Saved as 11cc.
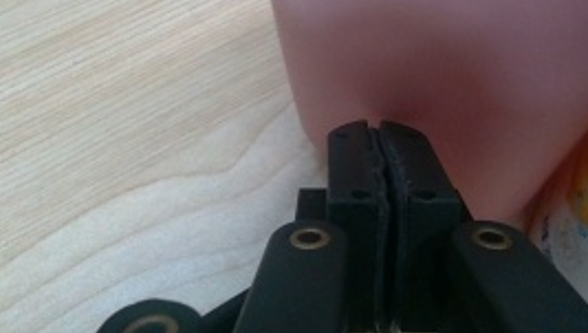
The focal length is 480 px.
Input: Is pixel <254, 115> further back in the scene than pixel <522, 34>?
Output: yes
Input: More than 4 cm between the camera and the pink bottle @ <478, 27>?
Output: yes
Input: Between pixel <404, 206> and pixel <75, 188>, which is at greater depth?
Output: pixel <75, 188>
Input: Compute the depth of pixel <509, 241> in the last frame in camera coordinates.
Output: 7.1 cm
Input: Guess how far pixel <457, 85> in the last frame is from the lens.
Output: 10.5 cm
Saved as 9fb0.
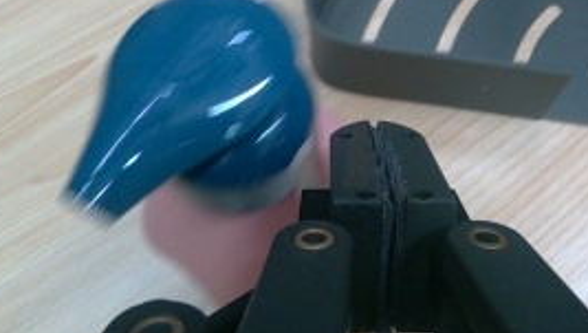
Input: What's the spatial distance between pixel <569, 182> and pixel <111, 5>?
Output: 26.9 cm
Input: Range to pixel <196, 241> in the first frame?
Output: 13.8 cm
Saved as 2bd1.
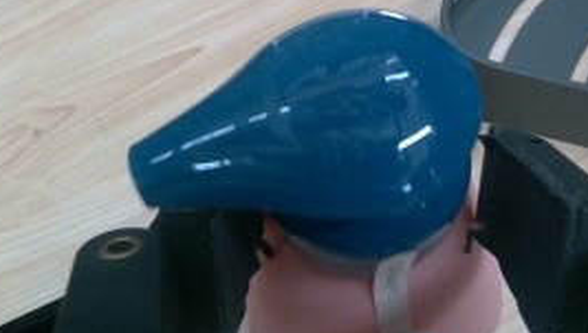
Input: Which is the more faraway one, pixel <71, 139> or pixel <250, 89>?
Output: pixel <71, 139>
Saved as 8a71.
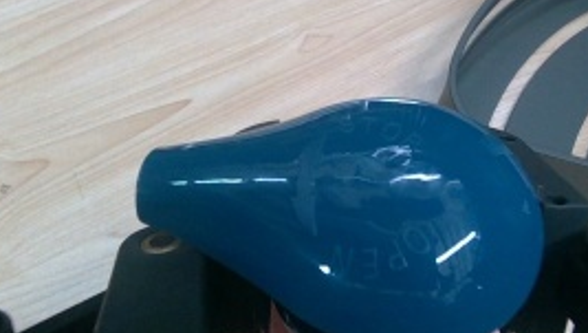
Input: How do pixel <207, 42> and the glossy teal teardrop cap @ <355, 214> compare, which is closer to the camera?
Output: the glossy teal teardrop cap @ <355, 214>
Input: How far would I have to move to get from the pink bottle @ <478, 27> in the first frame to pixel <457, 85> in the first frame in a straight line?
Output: 1.5 cm
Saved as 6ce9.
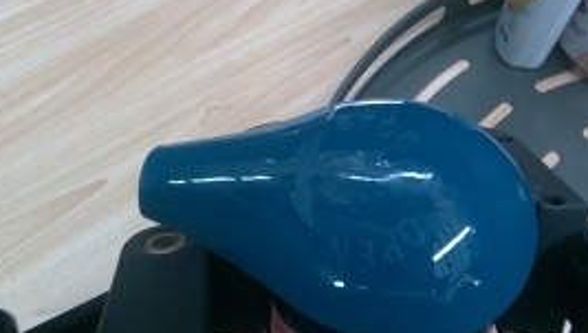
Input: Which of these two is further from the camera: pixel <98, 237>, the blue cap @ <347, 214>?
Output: pixel <98, 237>
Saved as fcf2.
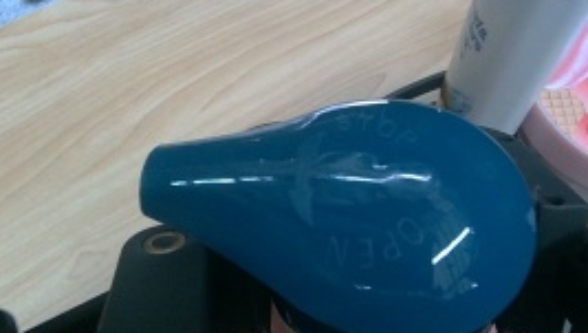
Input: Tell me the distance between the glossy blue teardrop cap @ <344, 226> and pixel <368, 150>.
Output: 1.2 cm
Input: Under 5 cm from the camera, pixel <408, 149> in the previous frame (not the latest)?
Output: no
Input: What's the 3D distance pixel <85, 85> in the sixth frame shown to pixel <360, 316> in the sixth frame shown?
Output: 29.1 cm
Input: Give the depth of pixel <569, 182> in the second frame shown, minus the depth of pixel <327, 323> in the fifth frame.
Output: 14.5 cm
